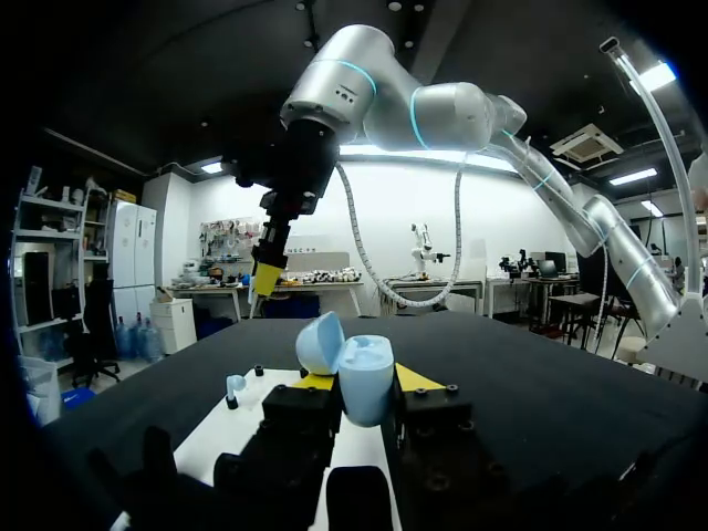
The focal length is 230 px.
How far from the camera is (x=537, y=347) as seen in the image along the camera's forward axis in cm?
31.0

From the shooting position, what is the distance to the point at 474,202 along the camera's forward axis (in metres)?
3.213

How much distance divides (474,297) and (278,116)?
3.451 meters

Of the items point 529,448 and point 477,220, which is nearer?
point 529,448

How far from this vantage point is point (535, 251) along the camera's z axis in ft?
10.668

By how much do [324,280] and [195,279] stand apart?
1.830 meters

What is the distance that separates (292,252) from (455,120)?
119.70 inches

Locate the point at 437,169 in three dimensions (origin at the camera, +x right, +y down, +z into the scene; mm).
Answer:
(1024, -1662, 3192)

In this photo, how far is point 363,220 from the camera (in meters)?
3.089

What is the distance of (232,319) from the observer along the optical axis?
109.43 inches

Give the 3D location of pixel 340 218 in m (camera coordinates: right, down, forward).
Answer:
(-0.410, -0.814, 3.073)

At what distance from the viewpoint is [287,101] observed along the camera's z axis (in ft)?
0.614

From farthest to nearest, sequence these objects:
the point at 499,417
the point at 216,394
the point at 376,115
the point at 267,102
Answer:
1. the point at 267,102
2. the point at 376,115
3. the point at 216,394
4. the point at 499,417

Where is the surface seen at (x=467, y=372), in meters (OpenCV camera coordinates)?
(0.128, 0.124, 0.273)

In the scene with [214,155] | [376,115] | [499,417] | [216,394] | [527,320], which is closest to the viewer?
[499,417]

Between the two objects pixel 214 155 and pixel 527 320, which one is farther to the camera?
pixel 527 320

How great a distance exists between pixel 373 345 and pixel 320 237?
306.9cm

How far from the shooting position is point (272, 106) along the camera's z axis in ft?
7.641

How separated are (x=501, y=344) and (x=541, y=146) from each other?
13.775ft

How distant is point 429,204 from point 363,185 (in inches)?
38.66

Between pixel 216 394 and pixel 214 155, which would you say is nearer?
pixel 216 394

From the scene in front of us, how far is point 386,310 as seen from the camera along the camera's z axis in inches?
101.21

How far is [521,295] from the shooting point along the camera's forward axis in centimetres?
323.7
